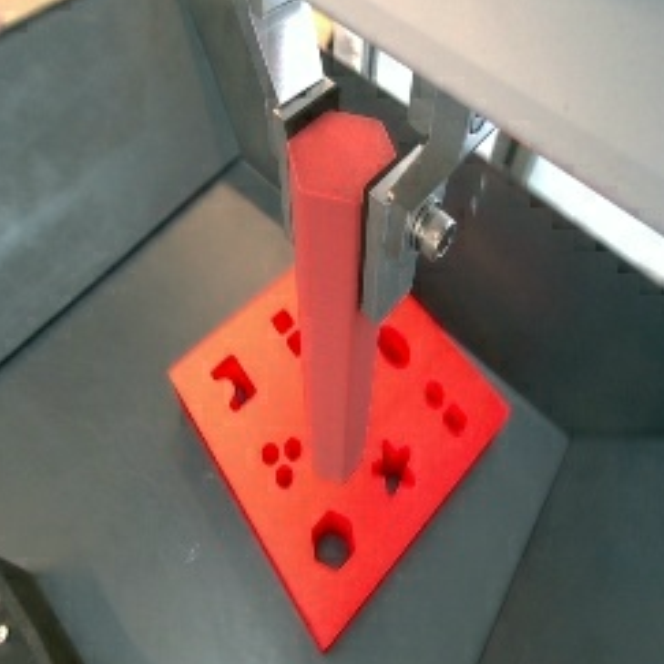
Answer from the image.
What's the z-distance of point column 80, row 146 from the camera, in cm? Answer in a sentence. From the lens, point column 80, row 146 is about 49.2 centimeters away.
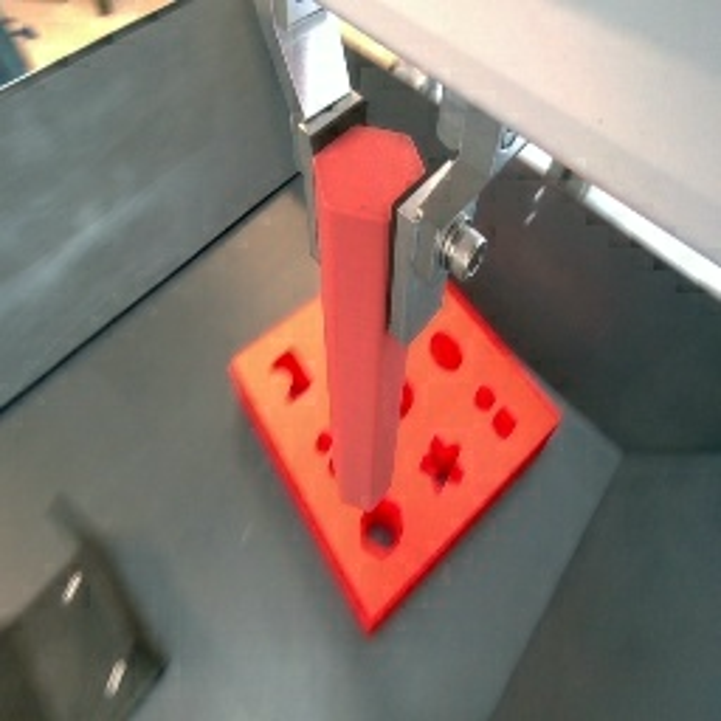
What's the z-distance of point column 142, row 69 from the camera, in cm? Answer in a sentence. From the lens, point column 142, row 69 is about 53.6 centimeters away.
